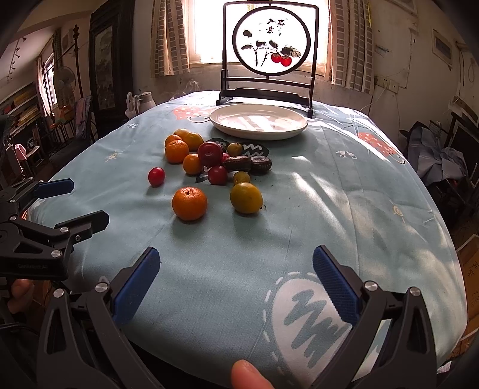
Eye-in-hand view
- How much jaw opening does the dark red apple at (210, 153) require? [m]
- 0.036 metres
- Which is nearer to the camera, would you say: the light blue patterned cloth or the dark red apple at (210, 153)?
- the light blue patterned cloth
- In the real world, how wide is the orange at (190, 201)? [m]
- 0.043 metres
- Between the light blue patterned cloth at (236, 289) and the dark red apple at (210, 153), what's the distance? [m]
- 0.190 metres
